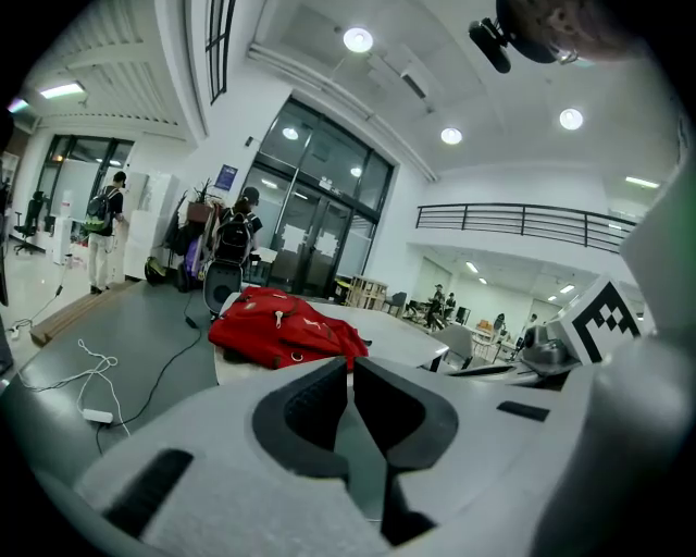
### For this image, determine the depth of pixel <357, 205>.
Roughly 405.7 cm.

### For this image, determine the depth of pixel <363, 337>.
Roughly 71.1 cm.

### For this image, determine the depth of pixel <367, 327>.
Roughly 85.3 cm.

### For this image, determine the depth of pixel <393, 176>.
Roughly 439.2 cm.

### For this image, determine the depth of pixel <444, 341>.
Roughly 133.6 cm.

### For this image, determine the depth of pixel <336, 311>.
Roughly 98.3 cm.

